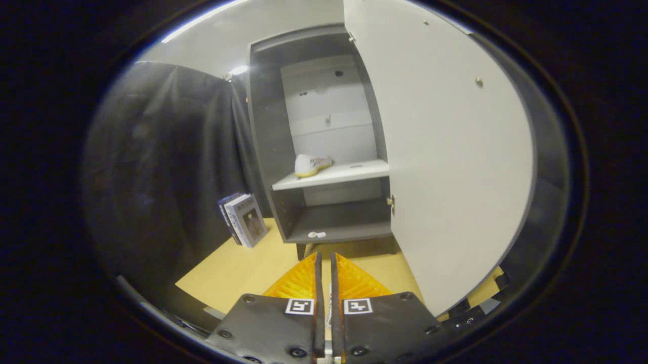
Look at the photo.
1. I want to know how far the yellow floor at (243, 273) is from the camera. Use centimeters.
49.7
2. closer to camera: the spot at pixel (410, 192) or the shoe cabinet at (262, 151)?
spot at pixel (410, 192)
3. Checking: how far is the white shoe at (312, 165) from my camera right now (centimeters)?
46.9
